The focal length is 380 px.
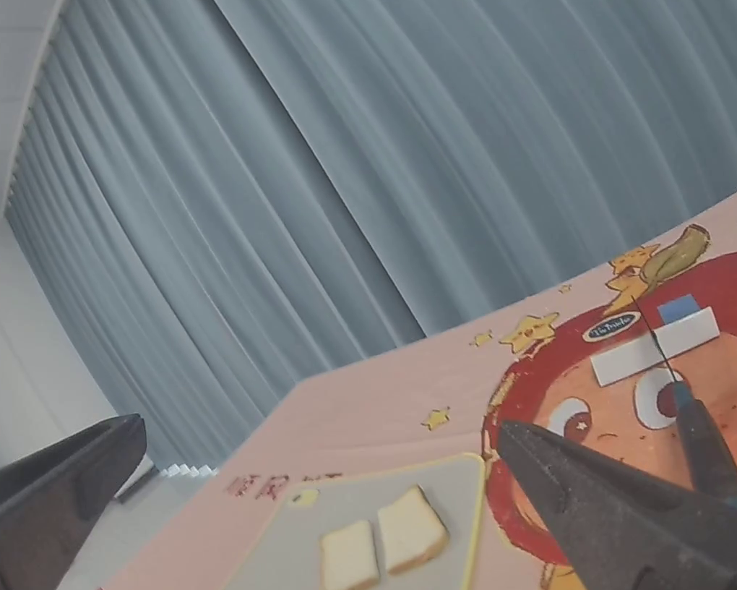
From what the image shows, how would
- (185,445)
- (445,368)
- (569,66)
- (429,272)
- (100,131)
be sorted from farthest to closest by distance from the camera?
(185,445)
(100,131)
(429,272)
(569,66)
(445,368)

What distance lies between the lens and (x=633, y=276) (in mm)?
422

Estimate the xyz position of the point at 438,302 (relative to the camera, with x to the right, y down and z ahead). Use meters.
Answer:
(0.215, 0.025, 1.167)

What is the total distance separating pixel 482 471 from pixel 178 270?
1.686 meters

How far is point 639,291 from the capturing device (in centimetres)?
39.0

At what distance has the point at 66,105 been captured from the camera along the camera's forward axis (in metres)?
1.531

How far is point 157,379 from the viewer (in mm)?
2196

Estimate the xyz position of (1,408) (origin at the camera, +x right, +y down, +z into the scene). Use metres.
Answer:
(-2.854, 1.035, 2.141)

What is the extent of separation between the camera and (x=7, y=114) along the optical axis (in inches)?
63.13

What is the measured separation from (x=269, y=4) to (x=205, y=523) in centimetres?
132.3

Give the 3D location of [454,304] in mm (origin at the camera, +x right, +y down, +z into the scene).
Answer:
(265, 33, 1168)

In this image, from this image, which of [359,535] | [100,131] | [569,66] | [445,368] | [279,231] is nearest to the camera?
[359,535]

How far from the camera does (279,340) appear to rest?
155.9 centimetres

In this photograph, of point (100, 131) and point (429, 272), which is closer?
point (429, 272)

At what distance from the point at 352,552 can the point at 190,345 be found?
1815 millimetres

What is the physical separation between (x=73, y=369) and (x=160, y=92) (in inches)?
106.92

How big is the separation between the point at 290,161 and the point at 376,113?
322 mm

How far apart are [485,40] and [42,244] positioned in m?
3.202

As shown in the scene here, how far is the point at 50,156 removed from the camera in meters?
1.778

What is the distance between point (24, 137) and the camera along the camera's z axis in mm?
1851

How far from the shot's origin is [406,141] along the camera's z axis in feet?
3.297

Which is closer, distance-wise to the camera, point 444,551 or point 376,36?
point 444,551

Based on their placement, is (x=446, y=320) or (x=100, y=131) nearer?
(x=446, y=320)
